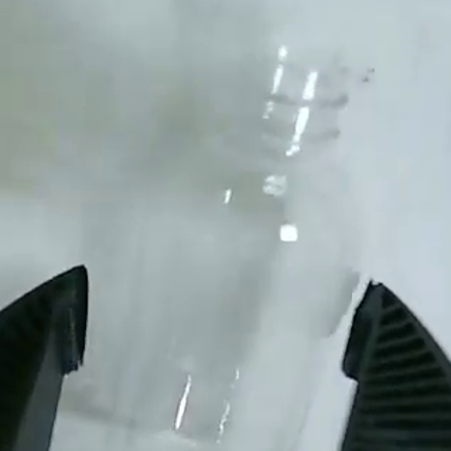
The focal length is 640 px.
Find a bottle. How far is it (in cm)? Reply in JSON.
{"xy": [243, 280], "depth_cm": 16.8}
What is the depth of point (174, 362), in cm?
17.7
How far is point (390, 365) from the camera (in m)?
0.106
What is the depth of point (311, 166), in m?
0.158
